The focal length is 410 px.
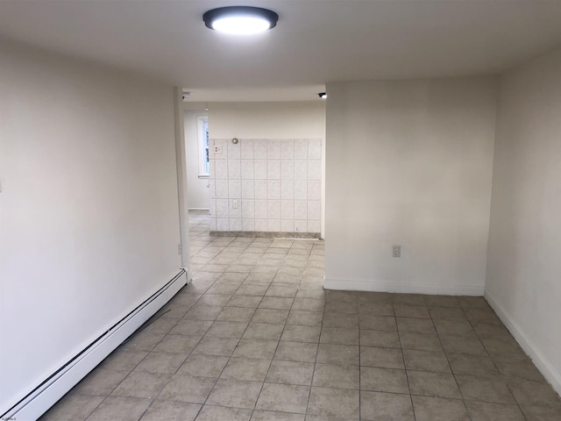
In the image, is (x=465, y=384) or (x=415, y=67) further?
(x=415, y=67)

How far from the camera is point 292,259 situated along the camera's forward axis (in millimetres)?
5293

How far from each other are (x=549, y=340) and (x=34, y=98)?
131 inches

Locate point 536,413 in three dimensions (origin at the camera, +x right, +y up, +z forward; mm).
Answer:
(1383, -1095, 2229)

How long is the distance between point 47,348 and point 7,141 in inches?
45.7

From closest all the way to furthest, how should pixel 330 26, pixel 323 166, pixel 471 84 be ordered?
pixel 330 26 → pixel 471 84 → pixel 323 166

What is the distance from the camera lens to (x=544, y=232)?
2.64m

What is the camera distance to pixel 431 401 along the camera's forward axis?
2.36 meters

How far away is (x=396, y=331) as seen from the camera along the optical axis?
3258mm

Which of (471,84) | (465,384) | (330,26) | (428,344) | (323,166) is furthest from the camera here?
(323,166)

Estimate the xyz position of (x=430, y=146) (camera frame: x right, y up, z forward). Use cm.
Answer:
(139, 59, 383)

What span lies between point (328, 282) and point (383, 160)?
4.39 feet

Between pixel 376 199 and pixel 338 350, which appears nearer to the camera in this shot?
pixel 338 350

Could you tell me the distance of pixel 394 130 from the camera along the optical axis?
12.7ft

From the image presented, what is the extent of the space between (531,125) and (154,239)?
3.12 metres

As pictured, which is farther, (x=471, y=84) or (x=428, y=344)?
(x=471, y=84)

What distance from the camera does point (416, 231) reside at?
3.95m

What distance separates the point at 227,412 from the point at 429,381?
1245mm

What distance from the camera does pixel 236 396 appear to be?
7.92 ft

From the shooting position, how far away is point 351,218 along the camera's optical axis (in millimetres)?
4039

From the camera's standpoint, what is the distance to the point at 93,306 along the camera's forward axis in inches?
109

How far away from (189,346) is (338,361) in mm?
1082

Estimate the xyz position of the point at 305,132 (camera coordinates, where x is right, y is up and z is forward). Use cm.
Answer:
(37, 116, 615)
